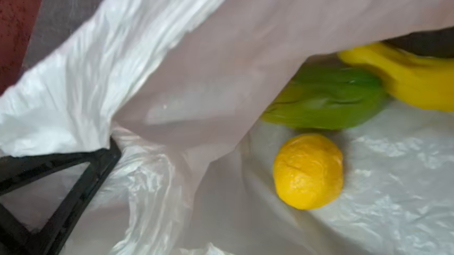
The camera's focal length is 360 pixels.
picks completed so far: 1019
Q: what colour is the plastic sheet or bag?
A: Translucent white
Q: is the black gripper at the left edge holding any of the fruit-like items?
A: No, none of them
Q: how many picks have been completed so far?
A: 1019 picks have been completed so far.
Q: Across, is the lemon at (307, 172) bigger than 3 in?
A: no
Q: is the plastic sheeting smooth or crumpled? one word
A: Crumpled
